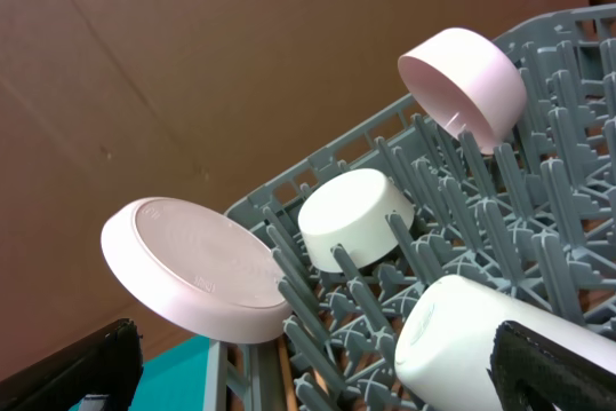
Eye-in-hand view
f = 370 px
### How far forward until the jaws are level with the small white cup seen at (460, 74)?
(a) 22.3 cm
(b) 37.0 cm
(a) 22.3 cm

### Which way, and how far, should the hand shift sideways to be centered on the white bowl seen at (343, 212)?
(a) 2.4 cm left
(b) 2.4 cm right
(b) 2.4 cm right

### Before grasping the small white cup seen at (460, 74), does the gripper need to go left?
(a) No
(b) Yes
(a) No

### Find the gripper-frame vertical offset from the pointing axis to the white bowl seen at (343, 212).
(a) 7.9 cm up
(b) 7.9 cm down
(b) 7.9 cm down

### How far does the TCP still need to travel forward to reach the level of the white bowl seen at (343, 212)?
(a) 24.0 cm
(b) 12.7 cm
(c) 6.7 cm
(a) 24.0 cm

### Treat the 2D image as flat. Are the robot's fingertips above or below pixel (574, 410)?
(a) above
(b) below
(a) above

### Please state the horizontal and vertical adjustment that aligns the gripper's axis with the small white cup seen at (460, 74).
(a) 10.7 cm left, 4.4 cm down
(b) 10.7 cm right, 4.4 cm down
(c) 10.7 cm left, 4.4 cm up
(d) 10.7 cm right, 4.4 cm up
(d) 10.7 cm right, 4.4 cm up

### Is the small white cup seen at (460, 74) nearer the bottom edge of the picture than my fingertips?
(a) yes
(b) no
(b) no

